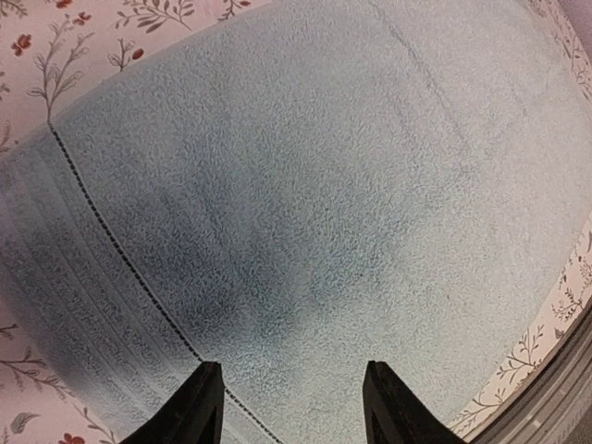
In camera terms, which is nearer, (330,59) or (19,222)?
(19,222)

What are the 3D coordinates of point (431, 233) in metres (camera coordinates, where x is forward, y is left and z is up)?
(0.186, -0.087, -0.010)

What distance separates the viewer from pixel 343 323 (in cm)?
16.6

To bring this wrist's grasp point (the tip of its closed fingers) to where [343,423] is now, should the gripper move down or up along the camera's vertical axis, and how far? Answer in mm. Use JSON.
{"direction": "down", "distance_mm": 71}

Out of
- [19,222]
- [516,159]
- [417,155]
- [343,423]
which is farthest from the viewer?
[516,159]

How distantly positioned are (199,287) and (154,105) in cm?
9.8

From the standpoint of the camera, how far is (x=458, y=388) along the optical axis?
7.21 inches

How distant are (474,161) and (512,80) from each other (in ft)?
0.40

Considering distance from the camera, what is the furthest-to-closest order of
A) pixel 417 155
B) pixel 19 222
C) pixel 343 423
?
pixel 417 155, pixel 343 423, pixel 19 222

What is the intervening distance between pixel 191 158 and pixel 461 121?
18.7 centimetres

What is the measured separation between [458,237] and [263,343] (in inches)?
5.57

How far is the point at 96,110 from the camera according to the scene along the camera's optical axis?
142 mm

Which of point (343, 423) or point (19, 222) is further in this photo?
point (343, 423)

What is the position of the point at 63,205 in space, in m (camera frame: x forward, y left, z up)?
(0.134, 0.119, 0.006)

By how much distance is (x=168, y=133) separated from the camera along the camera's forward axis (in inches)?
5.97

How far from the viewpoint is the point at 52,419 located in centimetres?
11.7

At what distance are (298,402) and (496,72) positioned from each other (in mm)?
304

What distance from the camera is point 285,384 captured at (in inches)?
6.07

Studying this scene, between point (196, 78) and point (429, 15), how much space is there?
0.20 meters

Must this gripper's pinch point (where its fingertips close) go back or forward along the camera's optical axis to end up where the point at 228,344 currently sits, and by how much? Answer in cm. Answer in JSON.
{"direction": "forward", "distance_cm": 5.6}

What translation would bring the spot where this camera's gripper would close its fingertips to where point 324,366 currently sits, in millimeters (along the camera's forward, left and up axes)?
(67, -17, -31)

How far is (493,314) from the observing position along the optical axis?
0.20 meters

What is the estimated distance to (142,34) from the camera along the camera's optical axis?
151 mm

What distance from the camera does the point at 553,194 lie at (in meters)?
0.23

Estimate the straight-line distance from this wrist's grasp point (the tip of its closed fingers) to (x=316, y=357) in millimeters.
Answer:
72

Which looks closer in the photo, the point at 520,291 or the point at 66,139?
the point at 66,139

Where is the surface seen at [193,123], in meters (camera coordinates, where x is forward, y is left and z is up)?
(0.155, 0.052, 0.050)
